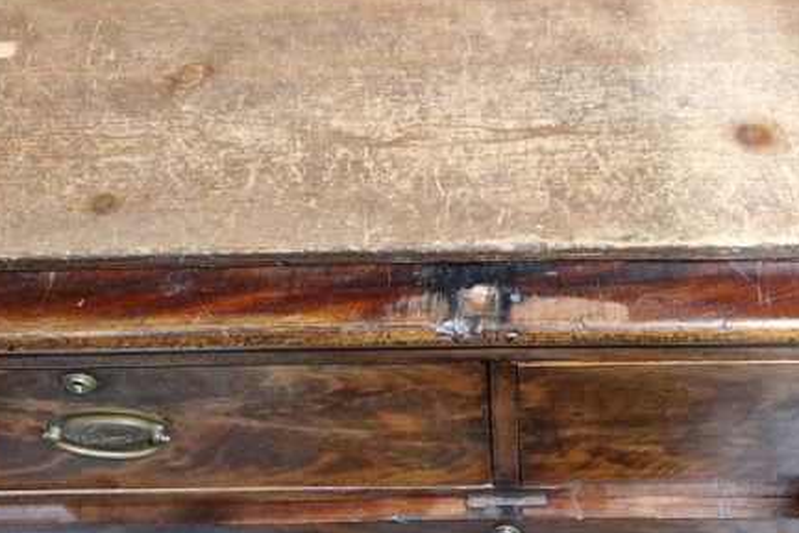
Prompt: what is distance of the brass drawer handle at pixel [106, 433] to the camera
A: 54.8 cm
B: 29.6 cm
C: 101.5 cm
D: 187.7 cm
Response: C: 101.5 cm

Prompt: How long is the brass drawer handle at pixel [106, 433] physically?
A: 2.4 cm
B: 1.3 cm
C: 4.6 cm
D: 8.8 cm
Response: D: 8.8 cm

